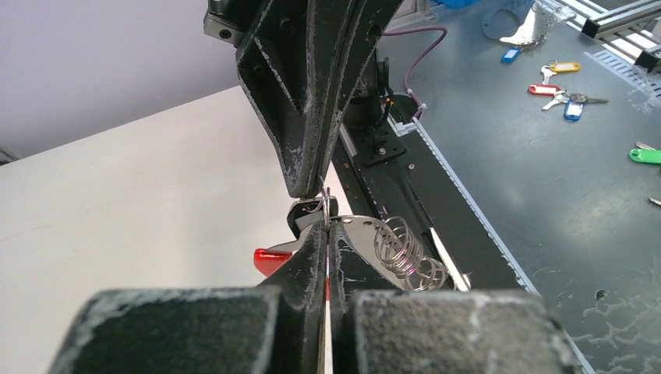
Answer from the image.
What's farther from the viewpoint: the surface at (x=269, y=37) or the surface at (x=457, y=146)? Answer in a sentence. I'd go with the surface at (x=457, y=146).
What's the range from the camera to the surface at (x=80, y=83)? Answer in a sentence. That's 69.8 centimeters.
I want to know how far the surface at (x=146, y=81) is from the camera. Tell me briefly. Close to 73.4 centimeters.
